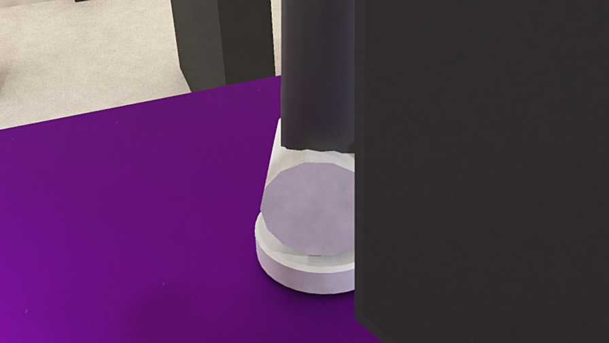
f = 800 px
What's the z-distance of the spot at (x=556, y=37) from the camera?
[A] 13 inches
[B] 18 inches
[A] 13 inches
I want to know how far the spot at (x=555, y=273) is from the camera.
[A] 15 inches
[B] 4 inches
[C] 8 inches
[A] 15 inches
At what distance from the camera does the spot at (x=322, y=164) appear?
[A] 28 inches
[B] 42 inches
[A] 28 inches
